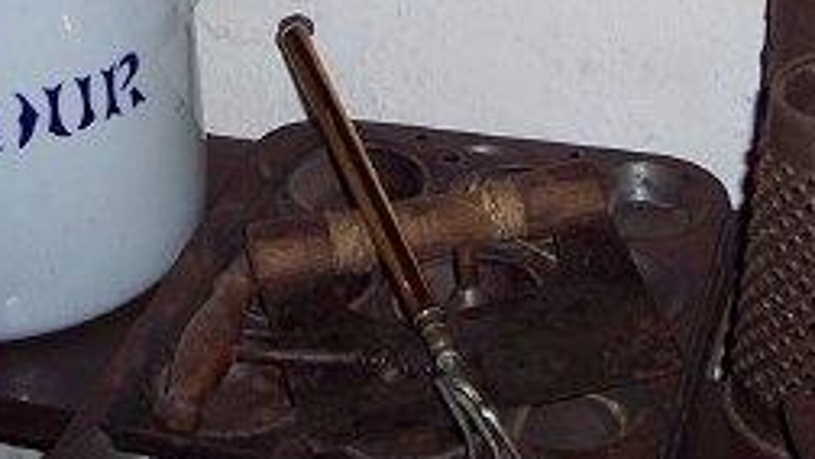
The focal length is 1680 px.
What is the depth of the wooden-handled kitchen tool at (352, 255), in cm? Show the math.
Opposite edges: (152, 410), (604, 178)
Actual size across the line of sight ~ 32.6 cm
Size in the image = sqrt((604 - 152)**2 + (410 - 178)**2) = 508 px
Distance = focal length * actual size / size in the image = 1680 * 32.6 / 508 = 107.8 cm
